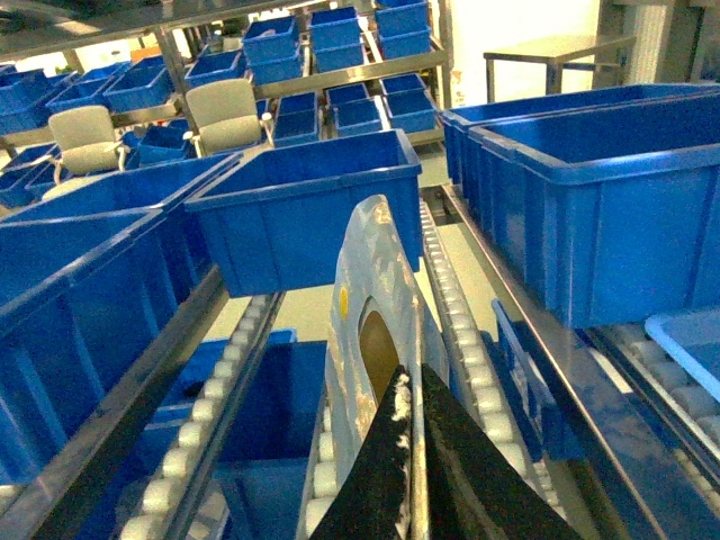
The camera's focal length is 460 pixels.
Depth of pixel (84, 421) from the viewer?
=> approx. 45.0 centimetres
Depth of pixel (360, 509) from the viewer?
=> approx. 6.2 centimetres
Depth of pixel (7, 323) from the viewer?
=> approx. 37.0 centimetres
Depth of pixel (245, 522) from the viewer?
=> approx. 65.4 centimetres
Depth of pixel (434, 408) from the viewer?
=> approx. 8.1 centimetres
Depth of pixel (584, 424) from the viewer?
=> approx. 34.5 centimetres
